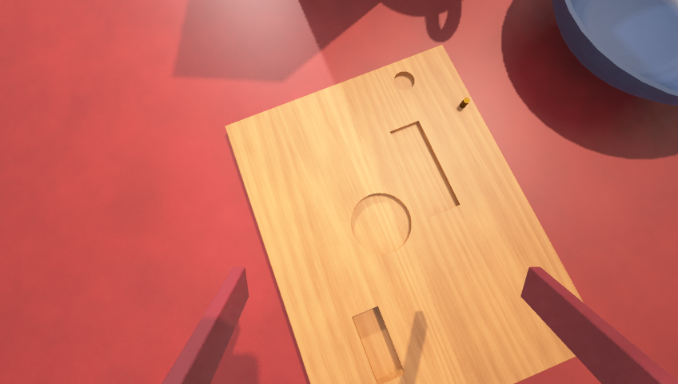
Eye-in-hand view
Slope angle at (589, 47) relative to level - 70 deg
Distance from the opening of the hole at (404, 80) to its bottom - 0.004 meters
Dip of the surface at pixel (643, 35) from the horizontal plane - 0 deg
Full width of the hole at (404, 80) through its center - 0.014 meters
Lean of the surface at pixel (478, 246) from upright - 90 deg
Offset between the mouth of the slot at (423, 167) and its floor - 0.003 meters
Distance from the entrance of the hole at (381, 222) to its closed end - 0.003 meters
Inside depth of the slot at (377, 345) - 0.008 meters
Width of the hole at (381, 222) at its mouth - 0.038 meters
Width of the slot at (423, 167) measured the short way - 0.021 meters
